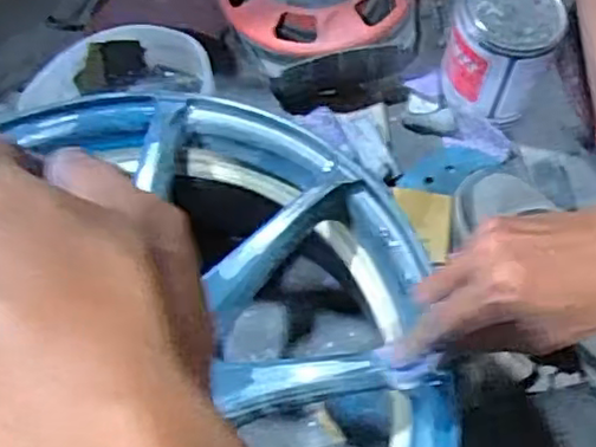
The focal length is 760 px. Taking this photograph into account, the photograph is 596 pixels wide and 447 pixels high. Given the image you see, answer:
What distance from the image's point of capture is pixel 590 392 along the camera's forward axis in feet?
2.072

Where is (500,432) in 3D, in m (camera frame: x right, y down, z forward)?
(0.167, 0.170, 0.630)

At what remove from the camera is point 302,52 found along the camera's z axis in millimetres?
725

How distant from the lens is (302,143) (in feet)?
1.776

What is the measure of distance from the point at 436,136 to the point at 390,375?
353 mm

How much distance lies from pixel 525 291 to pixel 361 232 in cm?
15.9

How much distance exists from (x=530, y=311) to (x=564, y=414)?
279 millimetres

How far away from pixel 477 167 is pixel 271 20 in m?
0.246

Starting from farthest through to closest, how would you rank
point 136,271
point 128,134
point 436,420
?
point 128,134 → point 436,420 → point 136,271

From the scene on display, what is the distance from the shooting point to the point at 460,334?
41.0 cm

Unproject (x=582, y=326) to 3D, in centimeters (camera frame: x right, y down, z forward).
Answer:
(15.3, 5.6, 40.2)

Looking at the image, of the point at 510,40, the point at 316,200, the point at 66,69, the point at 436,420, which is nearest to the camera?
the point at 436,420

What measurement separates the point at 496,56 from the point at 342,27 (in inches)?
6.09

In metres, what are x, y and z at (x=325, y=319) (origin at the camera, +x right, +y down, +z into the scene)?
(0.026, 0.083, 0.689)

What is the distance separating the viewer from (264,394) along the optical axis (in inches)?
18.42

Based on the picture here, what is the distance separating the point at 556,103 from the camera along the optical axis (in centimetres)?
75.4

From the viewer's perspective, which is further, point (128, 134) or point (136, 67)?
point (136, 67)

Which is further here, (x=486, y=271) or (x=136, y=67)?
(x=136, y=67)

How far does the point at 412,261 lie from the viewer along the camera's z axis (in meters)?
0.489

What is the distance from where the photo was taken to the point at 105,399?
129 mm

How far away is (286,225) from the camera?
0.511m

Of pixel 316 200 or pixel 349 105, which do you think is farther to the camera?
pixel 349 105

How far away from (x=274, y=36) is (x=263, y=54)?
2.8cm
